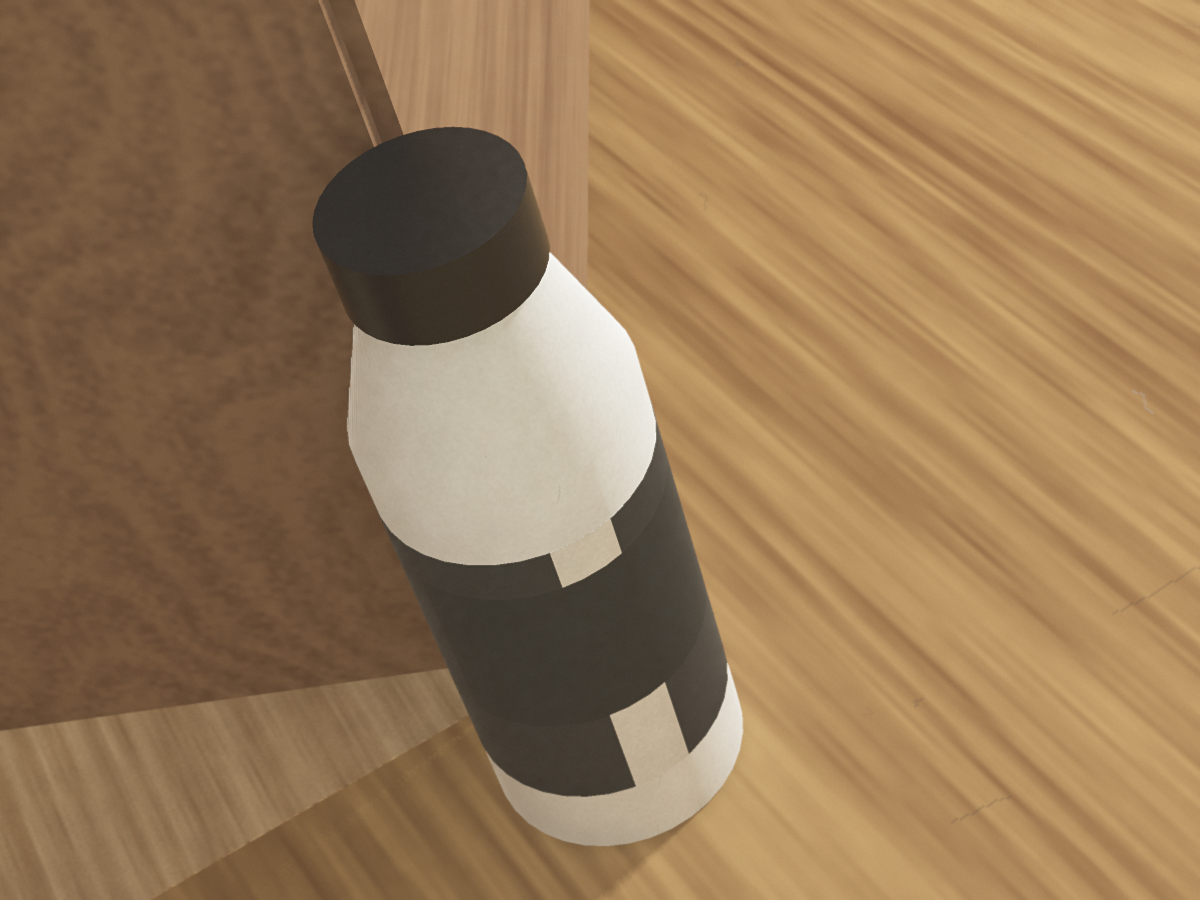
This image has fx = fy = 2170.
Let me know how far beyond pixel (x=624, y=758) pixel (x=880, y=111) sits along the viewing direction. I need it in m. Answer in a sentence.
My estimate is 0.134 meters.
Depth-wise, pixel (x=238, y=245) or pixel (x=926, y=235): which comes first? Tell me briefly.
Closer: pixel (x=238, y=245)
How far does the camera sit from the bottle located at (x=527, y=491) in m? Answer in a sentence.
It's 0.303 meters away.
Distance between the bottle located at (x=527, y=491) and pixel (x=238, y=245) please
I need it in m. Answer in a sentence.
It's about 0.061 meters.
Say how far pixel (x=880, y=111) is from pixel (x=280, y=183). I need it in m. Tell me briefly.
Straight line: 0.202 meters.
Let me know the depth of pixel (x=13, y=380). I need it in m. Tell me briefly.
Maybe 0.346 meters.
